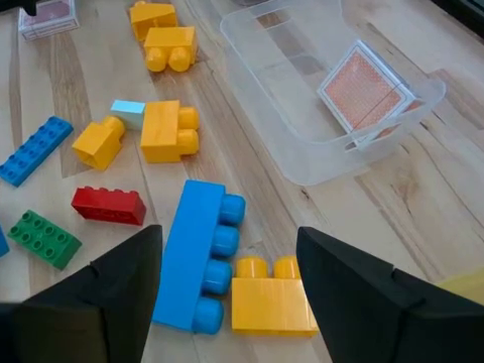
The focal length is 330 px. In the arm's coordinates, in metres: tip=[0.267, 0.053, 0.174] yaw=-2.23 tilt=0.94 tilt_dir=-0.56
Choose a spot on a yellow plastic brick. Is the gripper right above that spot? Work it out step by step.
Yellow plastic brick: at (270, 307)
Spot straight below the gripper: (241, 324)
Error right in the image ≈ 0.023 m
Error up in the image ≈ 0.011 m
Image right, in the arm's axes = (cos(yaw), sin(yaw)) = (cos(-2.23), sin(-2.23)) = (-0.612, -0.790)
Image up, in the arm's axes = (-sin(yaw), cos(yaw)) = (0.790, -0.612)
Move = error right × image right + error up × image up = 0.023 × (-0.612, -0.790) + 0.011 × (0.790, -0.612) = (-0.005, -0.025) m
Goal = tip + move = (0.267, 0.053) + (-0.005, -0.025) = (0.262, 0.028) m
Distance to move = √((-0.005)² + (-0.025)²) = 0.025 m
Lined up (within 0.02 m)? 0.025 ≥ 0.02, so no
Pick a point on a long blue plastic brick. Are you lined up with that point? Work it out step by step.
Long blue plastic brick: at (34, 150)
Spot straight below the gripper: (241, 324)
Error right in the image ≈ -0.227 m
Error up in the image ≈ 0.191 m
Image right, in the arm's axes = (cos(yaw), sin(yaw)) = (cos(-2.23), sin(-2.23)) = (-0.612, -0.790)
Image up, in the arm's axes = (-sin(yaw), cos(yaw)) = (0.790, -0.612)
Move = error right × image right + error up × image up = -0.227 × (-0.612, -0.790) + 0.191 × (0.790, -0.612) = (0.290, 0.062) m
Goal = tip + move = (0.267, 0.053) + (0.290, 0.062) = (0.557, 0.115) m
Distance to move = √(0.290² + 0.062²) = 0.297 m
Lined up (within 0.02 m)? 0.297 ≥ 0.02, so no
